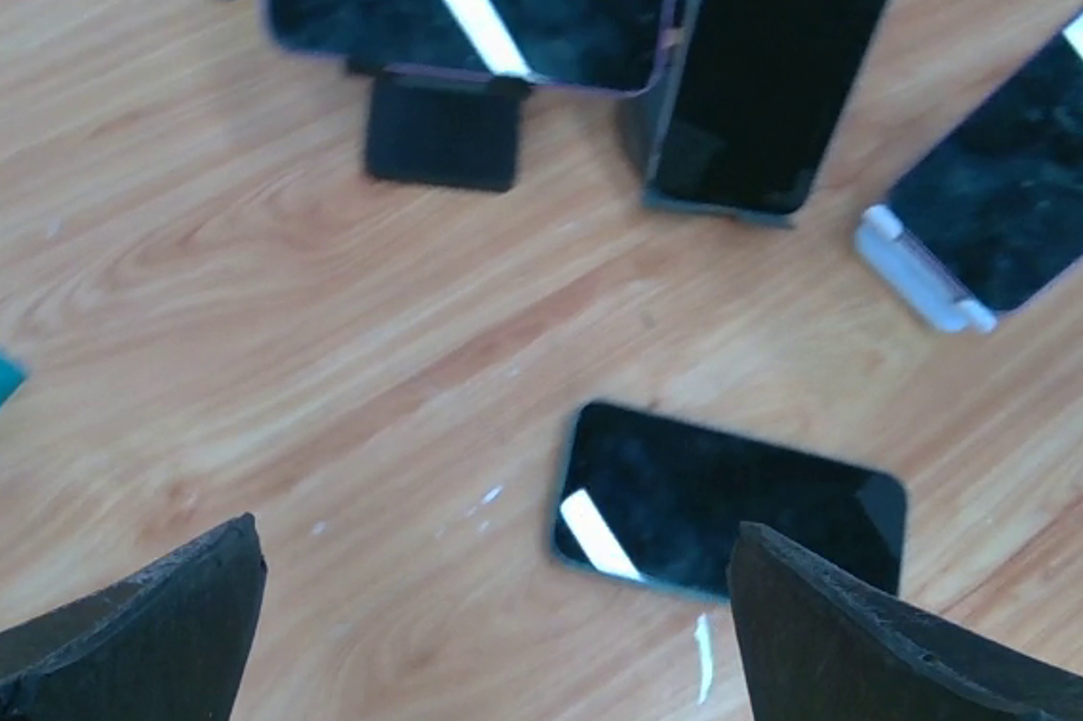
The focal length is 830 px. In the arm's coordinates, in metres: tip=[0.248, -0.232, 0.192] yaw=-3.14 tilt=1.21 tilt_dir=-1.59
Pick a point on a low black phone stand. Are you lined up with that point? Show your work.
Low black phone stand: at (440, 122)
Going straight down, the gripper lands at: (462, 632)
Gap right in the image ≈ -0.016 m
Gap up in the image ≈ 0.224 m
Image right, in the arm's axes = (cos(yaw), sin(yaw)) = (cos(-3.14), sin(-3.14)) = (-1.000, -0.002)
Image up, in the arm's axes = (-sin(yaw), cos(yaw)) = (0.002, -1.000)
Move = gap right × image right + gap up × image up = -0.016 × (-1.000, -0.002) + 0.224 × (0.002, -1.000) = (0.016, -0.224) m
Goal = tip + move = (0.248, -0.232) + (0.016, -0.224) = (0.264, -0.456) m
Distance to move = √(0.016² + (-0.224)²) = 0.225 m
Lined up (within 0.02 m)? 0.225 ≥ 0.02, so no
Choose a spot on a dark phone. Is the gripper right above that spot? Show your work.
Dark phone: at (777, 35)
Going straight down, the gripper lands at: (462, 632)
Gap right in the image ≈ 0.111 m
Gap up in the image ≈ 0.216 m
Image right, in the arm's axes = (cos(yaw), sin(yaw)) = (cos(-3.14), sin(-3.14)) = (-1.000, -0.002)
Image up, in the arm's axes = (-sin(yaw), cos(yaw)) = (0.002, -1.000)
Move = gap right × image right + gap up × image up = 0.111 × (-1.000, -0.002) + 0.216 × (0.002, -1.000) = (-0.111, -0.216) m
Goal = tip + move = (0.248, -0.232) + (-0.111, -0.216) = (0.137, -0.448) m
Distance to move = √((-0.111)² + (-0.216)²) = 0.243 m
Lined up (within 0.02 m)? 0.243 ≥ 0.02, so no
